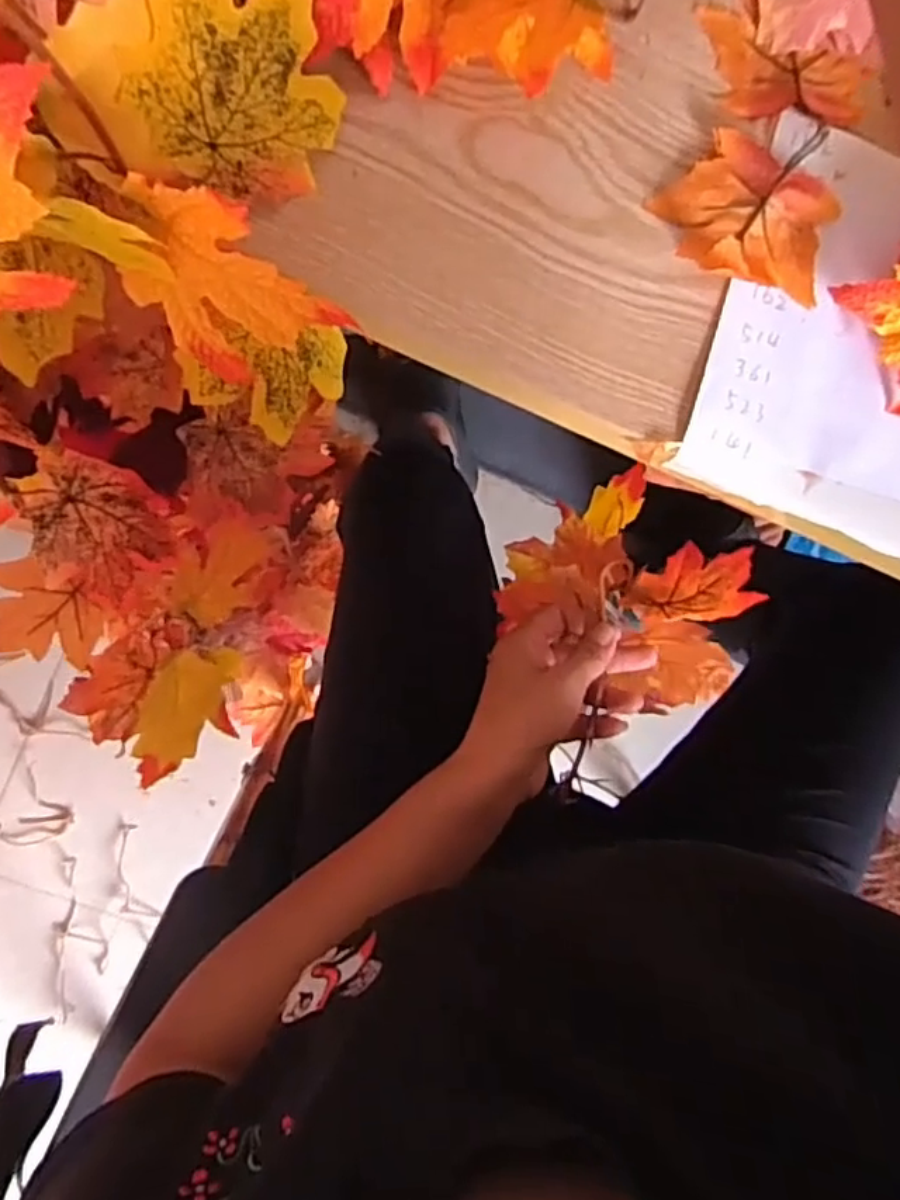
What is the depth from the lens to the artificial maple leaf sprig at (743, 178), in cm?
37.0
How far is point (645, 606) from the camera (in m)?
0.466
